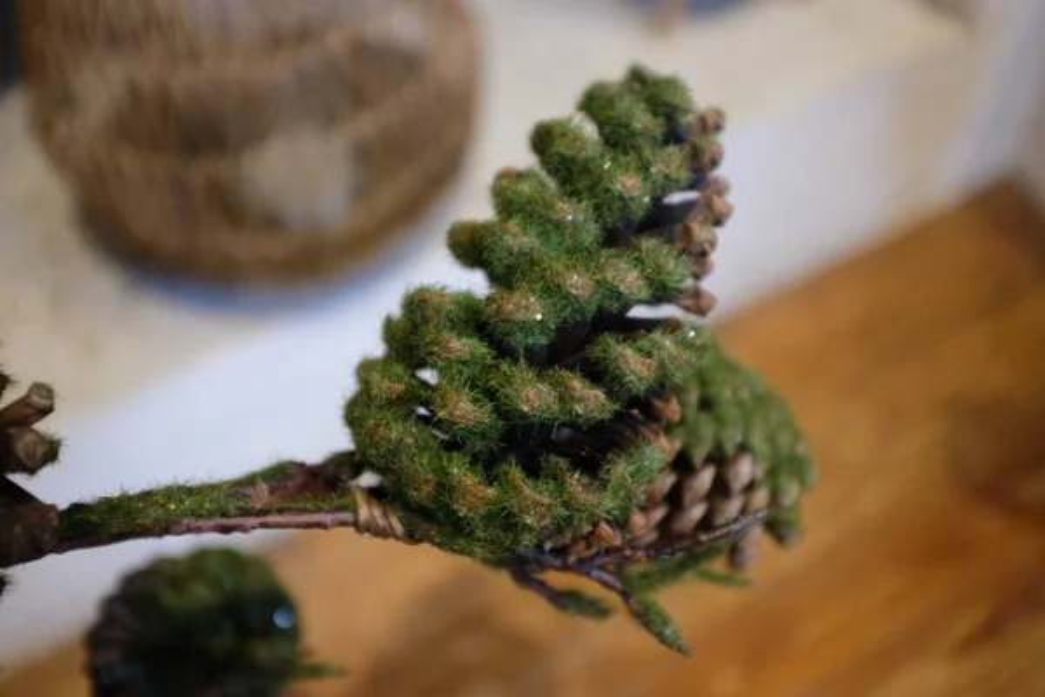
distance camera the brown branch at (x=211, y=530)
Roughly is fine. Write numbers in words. Ten inches.
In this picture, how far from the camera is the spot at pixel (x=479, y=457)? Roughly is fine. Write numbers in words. Eleven inches.
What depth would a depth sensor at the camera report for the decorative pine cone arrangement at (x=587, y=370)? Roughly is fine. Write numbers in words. Eleven inches.
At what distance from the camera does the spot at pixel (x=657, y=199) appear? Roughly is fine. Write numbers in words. Eleven inches.
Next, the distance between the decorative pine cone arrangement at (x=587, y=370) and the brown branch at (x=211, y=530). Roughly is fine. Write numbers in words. Three inches.
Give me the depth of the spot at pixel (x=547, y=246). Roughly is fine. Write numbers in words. Eleven inches.
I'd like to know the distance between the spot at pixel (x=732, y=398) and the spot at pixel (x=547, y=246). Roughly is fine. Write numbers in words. Two inches.
